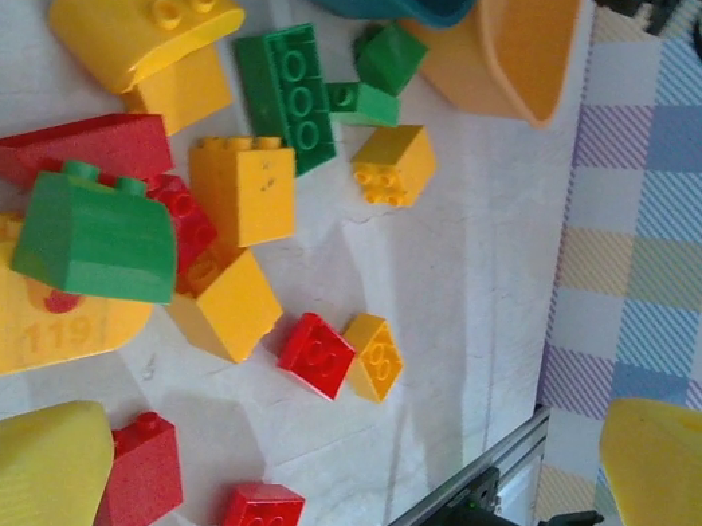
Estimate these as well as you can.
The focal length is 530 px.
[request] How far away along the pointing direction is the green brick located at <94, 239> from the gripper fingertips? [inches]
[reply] 2.0 in
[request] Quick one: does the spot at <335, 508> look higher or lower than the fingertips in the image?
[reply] lower
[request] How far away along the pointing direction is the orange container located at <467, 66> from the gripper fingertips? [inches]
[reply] 9.9 in
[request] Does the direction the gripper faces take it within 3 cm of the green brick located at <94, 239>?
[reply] no
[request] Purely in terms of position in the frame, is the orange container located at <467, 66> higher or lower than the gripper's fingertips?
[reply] higher
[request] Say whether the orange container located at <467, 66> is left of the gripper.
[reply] no
